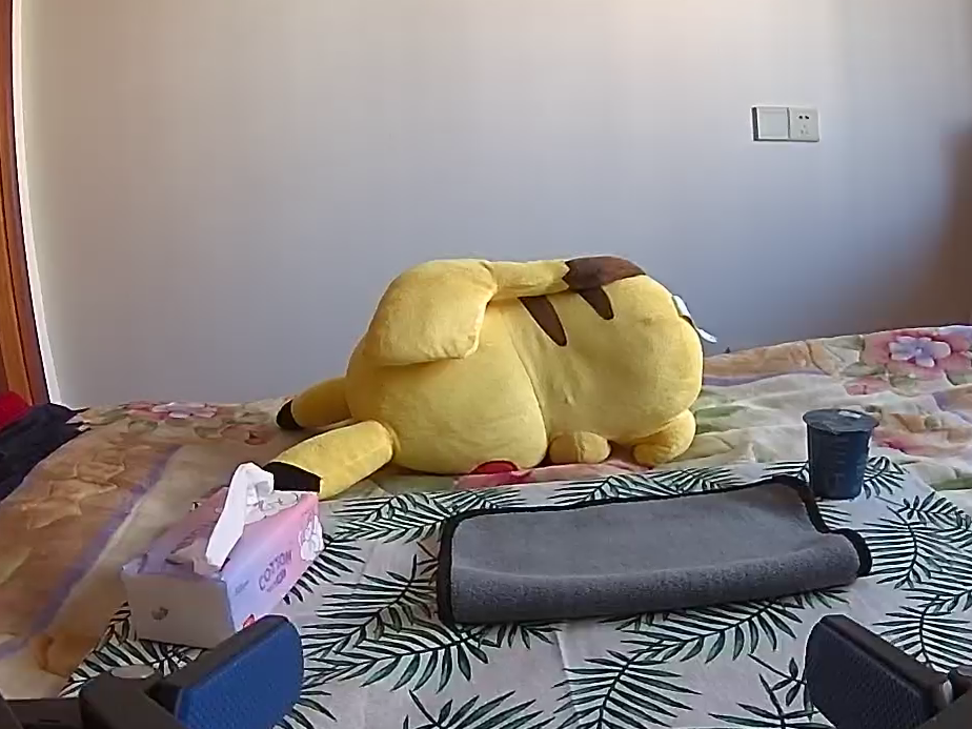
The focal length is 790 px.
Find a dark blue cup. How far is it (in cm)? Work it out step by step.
Location: (842, 437)
Edges: (841, 409), (841, 499)
Span in the image = 499 - 409 = 90 px
Physical span: about 7.8 cm
Distance from the camera = focal length * physical span / span in the image = 790 * 7.8 / 90 = 68.5 cm
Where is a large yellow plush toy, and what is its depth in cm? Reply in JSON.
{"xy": [479, 361], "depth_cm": 77.9}
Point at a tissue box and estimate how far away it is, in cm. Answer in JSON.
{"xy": [175, 603], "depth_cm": 45.1}
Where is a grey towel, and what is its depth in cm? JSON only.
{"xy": [760, 541], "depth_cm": 55.6}
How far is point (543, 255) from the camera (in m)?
1.767
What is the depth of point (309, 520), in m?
0.565
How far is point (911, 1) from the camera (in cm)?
162.9
